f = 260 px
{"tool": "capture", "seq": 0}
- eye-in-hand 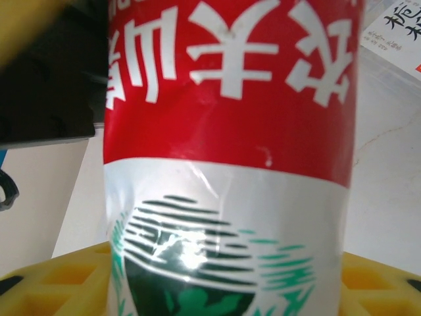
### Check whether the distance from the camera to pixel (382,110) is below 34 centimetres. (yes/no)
Yes.

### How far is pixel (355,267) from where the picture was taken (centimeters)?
7.0 centimetres.

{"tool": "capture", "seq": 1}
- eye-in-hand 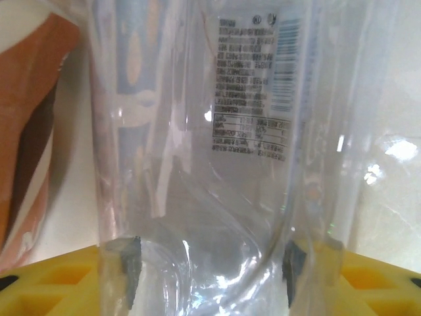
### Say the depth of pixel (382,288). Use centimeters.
6.2 centimetres.

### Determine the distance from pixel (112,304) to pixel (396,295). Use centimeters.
7.1 centimetres.

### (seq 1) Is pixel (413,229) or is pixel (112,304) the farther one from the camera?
Pixel (413,229).

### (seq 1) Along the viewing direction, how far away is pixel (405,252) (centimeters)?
9.7 centimetres.

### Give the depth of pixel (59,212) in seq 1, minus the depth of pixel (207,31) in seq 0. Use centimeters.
5.7 centimetres.

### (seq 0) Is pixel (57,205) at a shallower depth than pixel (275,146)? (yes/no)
No.

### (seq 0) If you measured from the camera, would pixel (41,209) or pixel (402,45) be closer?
Pixel (402,45).

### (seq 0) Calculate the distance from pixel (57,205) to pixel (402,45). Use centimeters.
68.7 centimetres.

